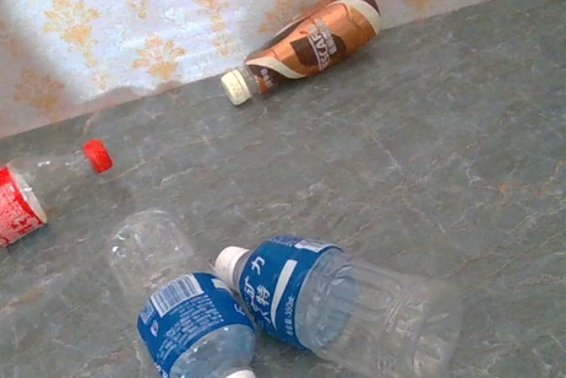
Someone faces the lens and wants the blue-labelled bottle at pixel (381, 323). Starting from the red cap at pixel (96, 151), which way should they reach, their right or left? left
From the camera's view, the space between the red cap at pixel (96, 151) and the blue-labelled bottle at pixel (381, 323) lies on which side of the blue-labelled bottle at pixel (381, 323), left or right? left
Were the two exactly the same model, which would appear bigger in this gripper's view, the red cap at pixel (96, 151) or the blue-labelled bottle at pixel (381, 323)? the blue-labelled bottle
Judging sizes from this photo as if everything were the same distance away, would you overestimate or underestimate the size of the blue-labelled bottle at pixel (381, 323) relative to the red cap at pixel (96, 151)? overestimate
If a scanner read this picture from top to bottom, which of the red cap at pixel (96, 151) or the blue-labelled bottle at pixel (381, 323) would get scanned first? the red cap
